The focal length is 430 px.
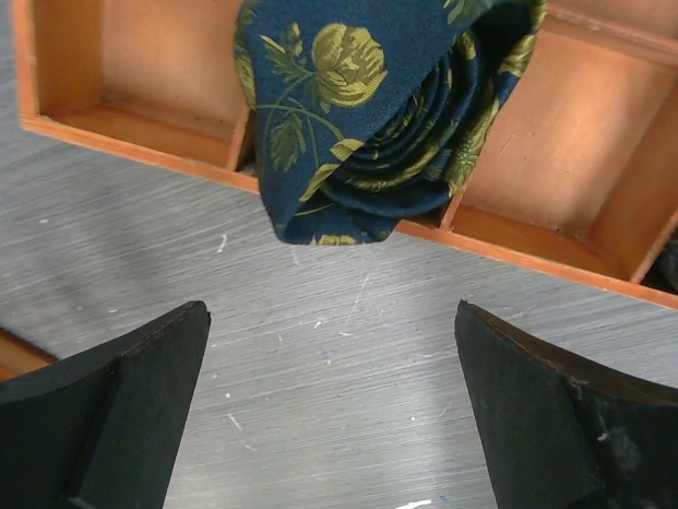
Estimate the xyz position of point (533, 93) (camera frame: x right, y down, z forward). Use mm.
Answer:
(86, -71, 189)

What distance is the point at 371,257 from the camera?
9.21 inches

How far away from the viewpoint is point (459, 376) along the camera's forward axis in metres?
0.27

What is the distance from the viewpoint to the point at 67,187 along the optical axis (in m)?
0.23

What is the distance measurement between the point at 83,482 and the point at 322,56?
12.2 centimetres

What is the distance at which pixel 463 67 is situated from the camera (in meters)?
0.15

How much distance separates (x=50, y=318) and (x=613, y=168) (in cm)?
32.8

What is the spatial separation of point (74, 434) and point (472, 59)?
150 mm

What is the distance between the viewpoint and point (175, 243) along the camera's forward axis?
238 millimetres

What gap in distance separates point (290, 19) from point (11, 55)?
0.16 meters

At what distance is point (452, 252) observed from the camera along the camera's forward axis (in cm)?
22.9

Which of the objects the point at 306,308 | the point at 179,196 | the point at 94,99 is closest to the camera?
the point at 94,99

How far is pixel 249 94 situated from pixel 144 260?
0.451 feet

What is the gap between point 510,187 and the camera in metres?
0.21

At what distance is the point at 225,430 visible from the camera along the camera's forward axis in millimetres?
301

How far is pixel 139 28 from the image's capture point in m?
0.19

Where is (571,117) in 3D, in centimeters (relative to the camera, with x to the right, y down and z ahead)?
(10.5, -6.2, 19.3)

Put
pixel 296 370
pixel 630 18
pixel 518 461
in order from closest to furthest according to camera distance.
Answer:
pixel 518 461 → pixel 630 18 → pixel 296 370

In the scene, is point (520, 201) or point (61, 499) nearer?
point (61, 499)

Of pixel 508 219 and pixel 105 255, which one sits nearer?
pixel 508 219

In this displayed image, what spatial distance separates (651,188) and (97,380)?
211 mm

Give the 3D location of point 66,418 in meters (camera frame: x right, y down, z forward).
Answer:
(-0.047, 0.028, 0.072)

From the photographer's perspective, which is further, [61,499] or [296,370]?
[296,370]
